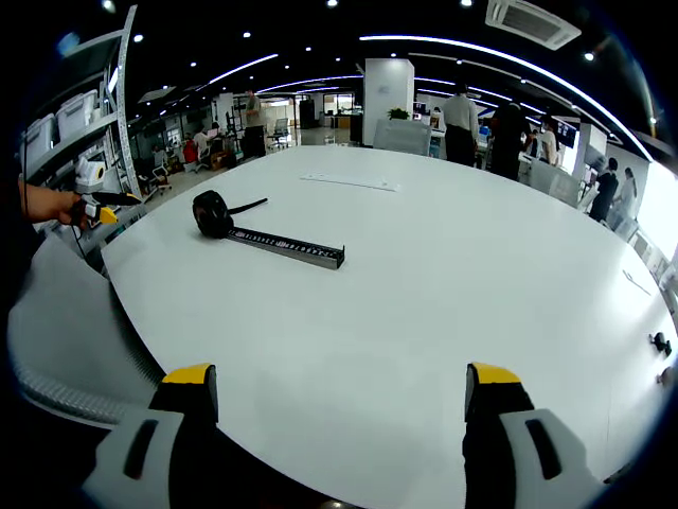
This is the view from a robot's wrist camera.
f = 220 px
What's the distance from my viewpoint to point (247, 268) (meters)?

0.316 meters.

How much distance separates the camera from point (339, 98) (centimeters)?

The camera is 520.2 centimeters from point (339, 98).

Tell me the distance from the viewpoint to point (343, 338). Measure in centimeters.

22.6 centimeters or so.

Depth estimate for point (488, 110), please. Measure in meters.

Roughly 4.038 meters.

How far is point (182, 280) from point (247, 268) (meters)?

That's roughly 0.118 meters.

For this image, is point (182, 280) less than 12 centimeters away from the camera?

Nope.

